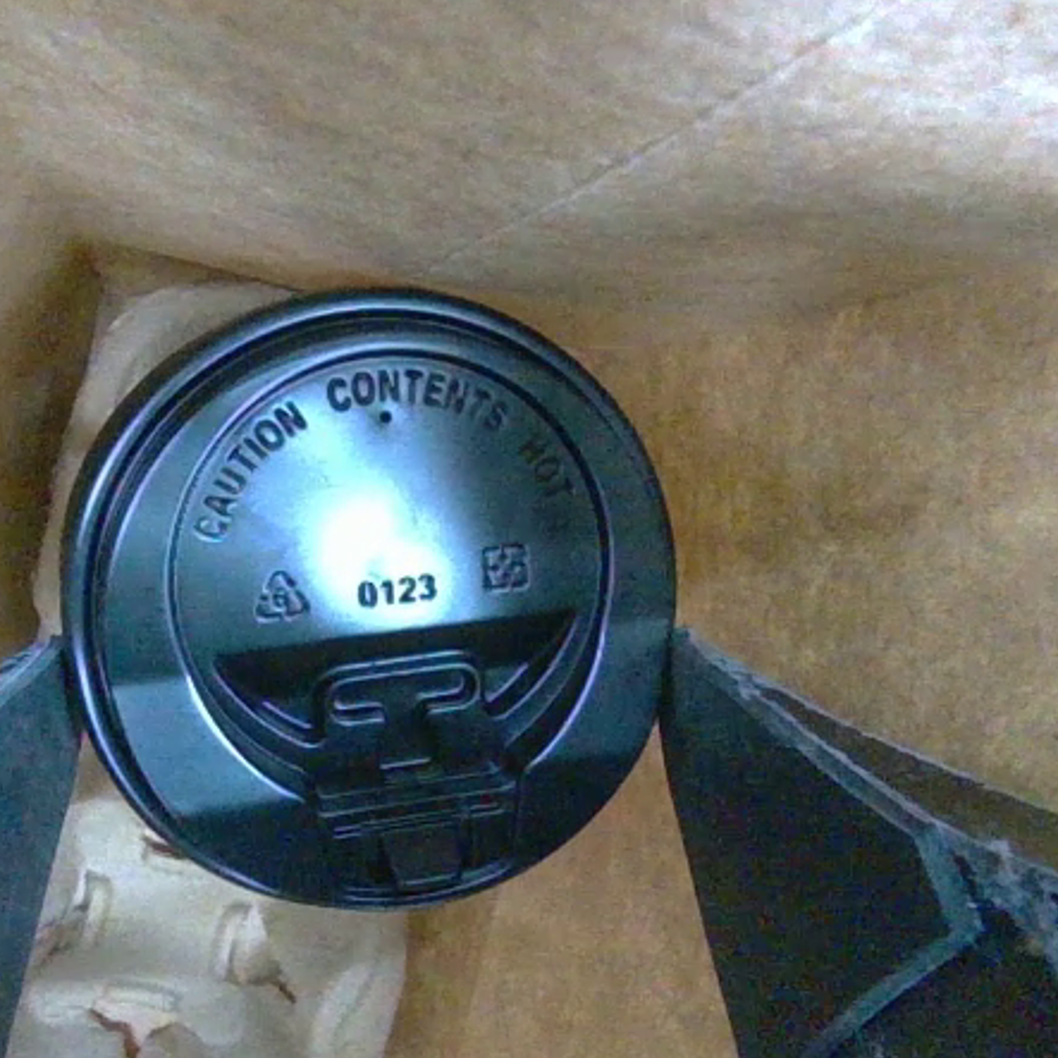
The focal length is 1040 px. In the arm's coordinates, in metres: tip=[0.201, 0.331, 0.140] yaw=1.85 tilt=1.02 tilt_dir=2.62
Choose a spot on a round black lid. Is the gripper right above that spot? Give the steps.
Round black lid: at (366, 567)
Where the gripper would land: (368, 661)
Error right in the image ≈ -0.012 m
Error up in the image ≈ 0.018 m
Image right, in the arm's axes = (cos(yaw), sin(yaw)) = (cos(1.85), sin(1.85)) = (-0.276, 0.961)
Image up, in the arm's axes = (-sin(yaw), cos(yaw)) = (-0.961, -0.276)
Move = error right · image right + error up · image up = -0.012 · (-0.276, 0.961) + 0.018 · (-0.961, -0.276) = (-0.014, -0.017) m
New position = tip + move = (0.201, 0.331) + (-0.014, -0.017) = (0.187, 0.314) m
Distance to move = √((-0.014)² + (-0.017)²) = 0.022 m
Lined up (within 0.02 m)? 0.022 ≥ 0.02, so no
